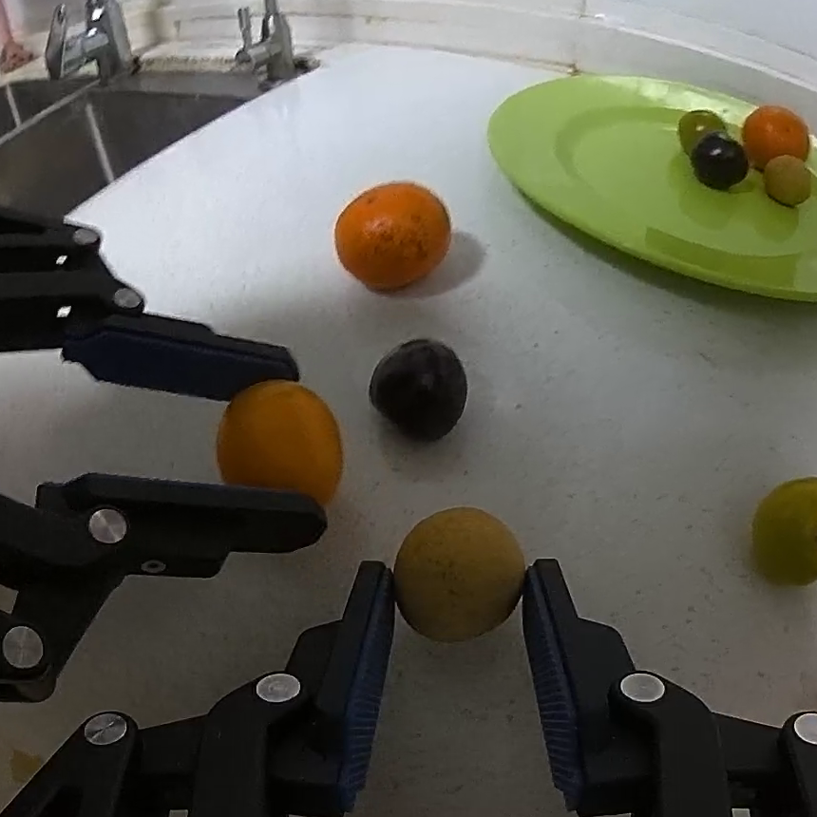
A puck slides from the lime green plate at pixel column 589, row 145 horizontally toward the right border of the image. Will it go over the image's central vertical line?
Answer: no
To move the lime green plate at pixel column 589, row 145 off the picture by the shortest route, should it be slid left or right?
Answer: right
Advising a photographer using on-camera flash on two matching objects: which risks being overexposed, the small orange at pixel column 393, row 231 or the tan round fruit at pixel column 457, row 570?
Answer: the tan round fruit
